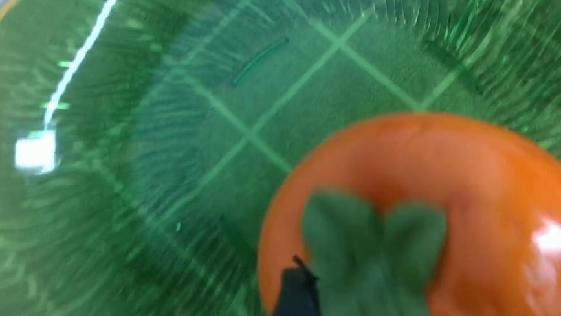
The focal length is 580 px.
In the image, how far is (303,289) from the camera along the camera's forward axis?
0.106m

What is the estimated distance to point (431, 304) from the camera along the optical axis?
118mm

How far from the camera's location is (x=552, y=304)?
4.48 inches

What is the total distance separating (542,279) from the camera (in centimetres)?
11.5

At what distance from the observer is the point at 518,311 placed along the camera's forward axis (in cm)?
11.4
